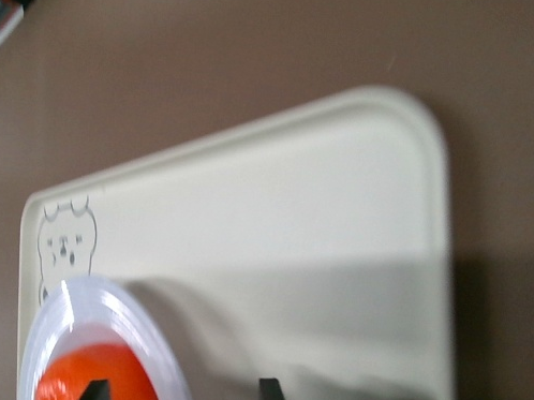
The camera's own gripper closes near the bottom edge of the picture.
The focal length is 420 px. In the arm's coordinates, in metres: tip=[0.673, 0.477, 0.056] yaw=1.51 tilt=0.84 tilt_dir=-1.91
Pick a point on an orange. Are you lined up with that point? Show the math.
Orange: at (113, 361)
Spot straight below the gripper: (266, 375)
Error right in the image ≈ -0.069 m
Error up in the image ≈ 0.004 m
Image right, in the arm's axes = (cos(yaw), sin(yaw)) = (cos(1.51), sin(1.51)) = (0.061, 0.998)
Image up, in the arm's axes = (-sin(yaw), cos(yaw)) = (-0.998, 0.061)
Move = error right × image right + error up × image up = -0.069 × (0.061, 0.998) + 0.004 × (-0.998, 0.061) = (-0.008, -0.069) m
Target = tip + move = (0.673, 0.477) + (-0.008, -0.069) = (0.665, 0.408) m
Distance to move = √((-0.008)² + (-0.069)²) = 0.069 m
Lined up (within 0.02 m)? 0.069 ≥ 0.02, so no
